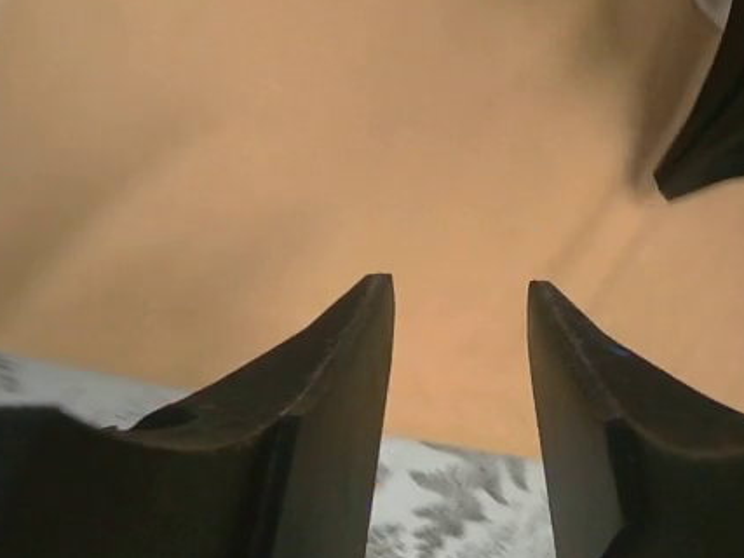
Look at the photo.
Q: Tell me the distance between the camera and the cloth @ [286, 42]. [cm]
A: About 22.3 centimeters from the camera.
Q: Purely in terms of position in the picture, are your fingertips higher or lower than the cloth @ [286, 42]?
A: The fingertips are lower in the picture.
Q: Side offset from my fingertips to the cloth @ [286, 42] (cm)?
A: 5.7 centimeters left, more or less.
